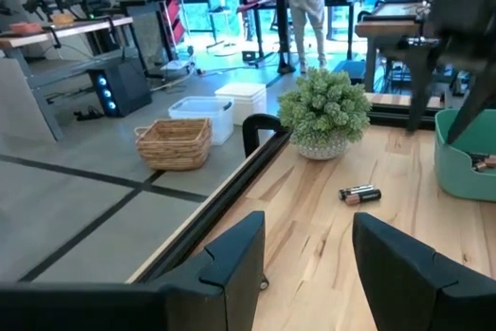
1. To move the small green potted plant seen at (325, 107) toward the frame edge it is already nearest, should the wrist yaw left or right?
Left.
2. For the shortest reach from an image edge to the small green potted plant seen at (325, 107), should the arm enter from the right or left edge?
Right.
